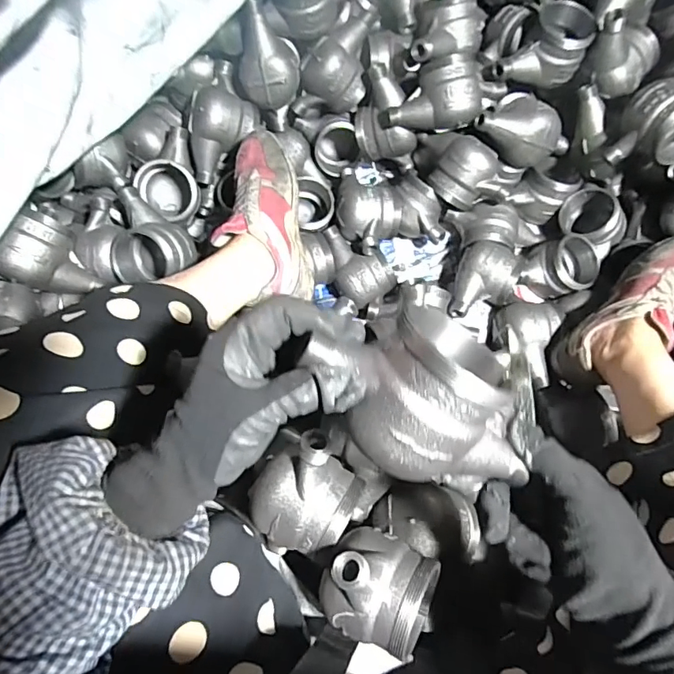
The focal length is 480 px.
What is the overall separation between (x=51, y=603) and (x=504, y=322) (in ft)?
1.970

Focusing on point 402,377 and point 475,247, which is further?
point 475,247

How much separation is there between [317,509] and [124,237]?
0.422m

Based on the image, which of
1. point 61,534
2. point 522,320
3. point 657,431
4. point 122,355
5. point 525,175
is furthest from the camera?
point 525,175

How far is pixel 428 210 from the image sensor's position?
716 mm

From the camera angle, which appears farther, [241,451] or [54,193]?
[54,193]

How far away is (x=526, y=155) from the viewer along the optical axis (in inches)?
28.58

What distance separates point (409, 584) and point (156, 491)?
0.689ft

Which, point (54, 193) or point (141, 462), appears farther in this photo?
point (54, 193)

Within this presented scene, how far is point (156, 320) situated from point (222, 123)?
1.136ft

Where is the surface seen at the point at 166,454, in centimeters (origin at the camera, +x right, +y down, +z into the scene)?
(-9.1, 6.3, 25.5)

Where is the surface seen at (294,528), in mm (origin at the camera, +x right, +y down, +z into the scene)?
(-33, 149, 371)

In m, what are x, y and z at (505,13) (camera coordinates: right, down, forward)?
(0.239, -0.459, 0.701)

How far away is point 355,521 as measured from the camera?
17.76 inches

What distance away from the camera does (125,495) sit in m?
0.256

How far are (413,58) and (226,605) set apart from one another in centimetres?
67.8

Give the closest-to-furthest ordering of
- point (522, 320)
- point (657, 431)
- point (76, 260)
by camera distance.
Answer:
point (657, 431)
point (76, 260)
point (522, 320)

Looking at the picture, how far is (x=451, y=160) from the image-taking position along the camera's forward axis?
0.679m

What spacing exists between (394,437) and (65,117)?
536mm

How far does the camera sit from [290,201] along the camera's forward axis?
0.633m

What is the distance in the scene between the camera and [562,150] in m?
0.717

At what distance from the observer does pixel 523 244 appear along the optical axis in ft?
2.448

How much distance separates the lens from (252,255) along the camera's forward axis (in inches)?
23.22
